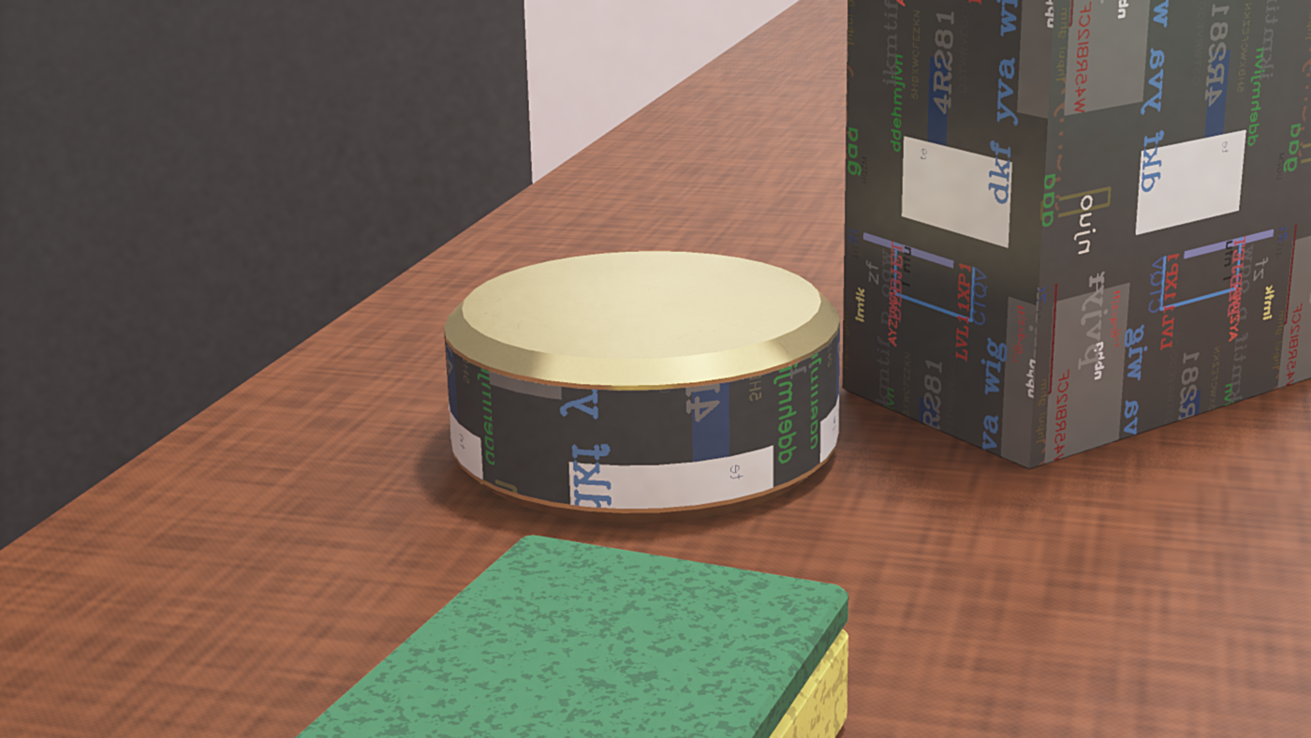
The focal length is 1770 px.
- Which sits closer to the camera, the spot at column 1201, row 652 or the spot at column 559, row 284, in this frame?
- The spot at column 1201, row 652
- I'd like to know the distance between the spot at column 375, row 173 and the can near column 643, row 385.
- Approx. 714 mm
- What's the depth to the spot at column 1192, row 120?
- Approx. 375 mm
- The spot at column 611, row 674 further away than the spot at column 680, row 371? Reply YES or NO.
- NO
